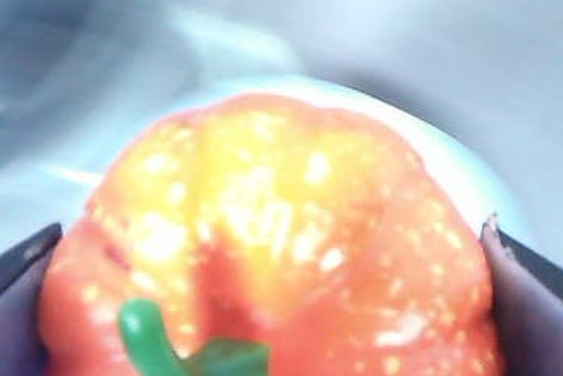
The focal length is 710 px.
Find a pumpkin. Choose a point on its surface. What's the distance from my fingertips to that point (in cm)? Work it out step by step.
Where the fingertips would meet: at (272, 243), depth ≈ 13.4 cm
Pumpkin: at (268, 300), depth ≈ 9.8 cm
Ahead = object depth − fingertip depth = 9.8 − 13.4 = -3.6 cm
Right of the fingertips ≈ 0.0 cm
Down from the fingertips ≈ 0.1 cm
Distance = √(ahead² + right² + down²) = √((-3.6)² + 0.0² + 0.1²) = 3.6 cm
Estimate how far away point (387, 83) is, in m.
0.371
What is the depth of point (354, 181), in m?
0.104
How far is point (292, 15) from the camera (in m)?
0.368
